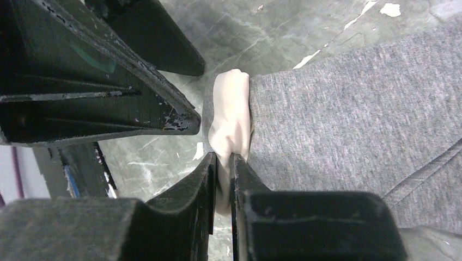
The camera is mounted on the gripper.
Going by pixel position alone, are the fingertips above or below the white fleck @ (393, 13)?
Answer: Below
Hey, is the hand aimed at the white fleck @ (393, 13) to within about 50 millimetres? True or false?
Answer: False
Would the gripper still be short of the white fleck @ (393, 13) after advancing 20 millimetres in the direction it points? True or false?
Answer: True
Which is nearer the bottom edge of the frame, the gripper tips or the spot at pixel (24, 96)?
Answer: The gripper tips
